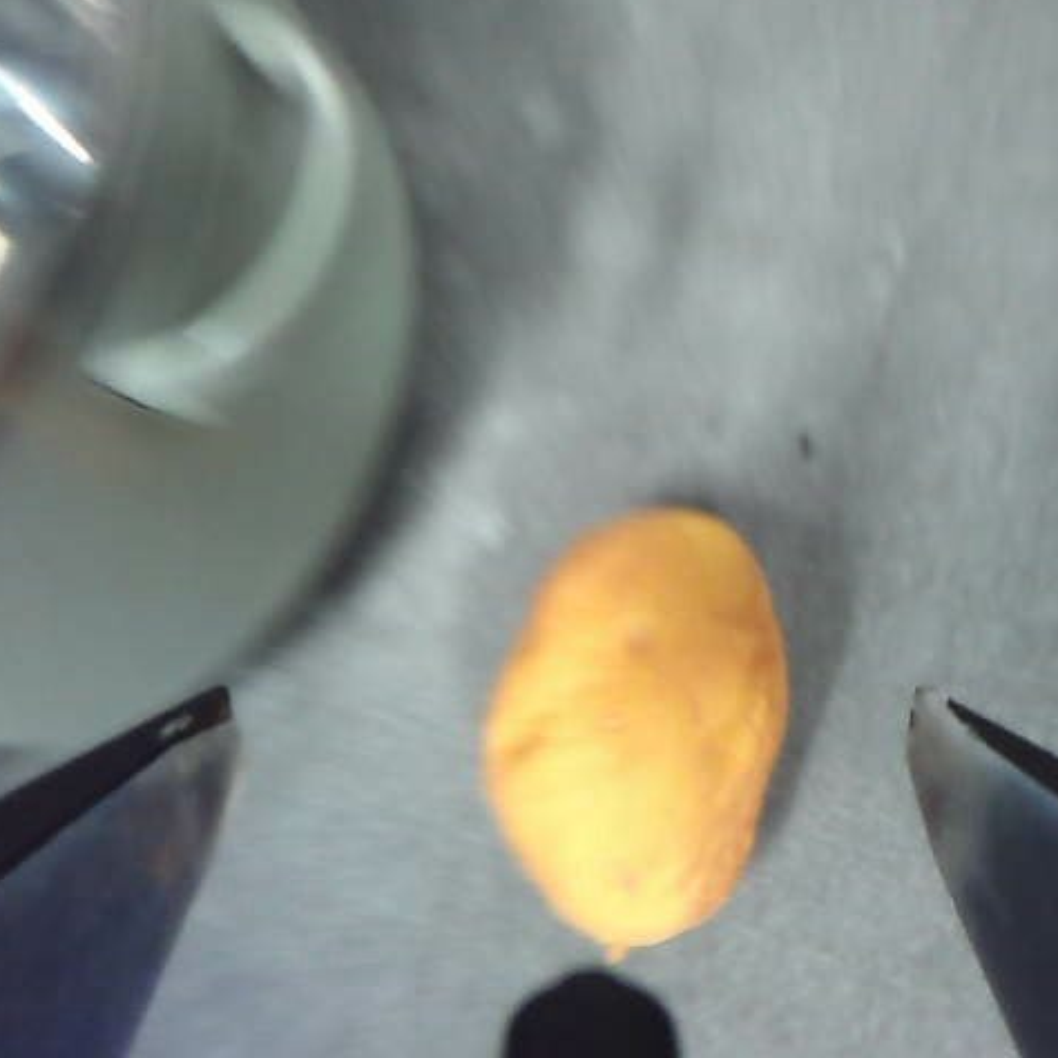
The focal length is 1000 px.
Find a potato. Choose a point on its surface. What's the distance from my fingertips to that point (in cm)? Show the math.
Where the fingertips would meet: at (574, 713), depth ≈ 13.4 cm
Potato: at (635, 722), depth ≈ 19.7 cm
Ahead = object depth − fingertip depth = 19.7 − 13.4 = 6.3 cm
Right of the fingertips ≈ 1.2 cm
Down from the fingertips ≈ 1.4 cm
Total distance = √(ahead² + right² + down²) = √(6.3² + 1.2² + 1.4²) = 6.6 cm
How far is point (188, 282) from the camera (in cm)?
18.4
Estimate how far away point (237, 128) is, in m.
0.191
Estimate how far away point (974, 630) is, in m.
0.242
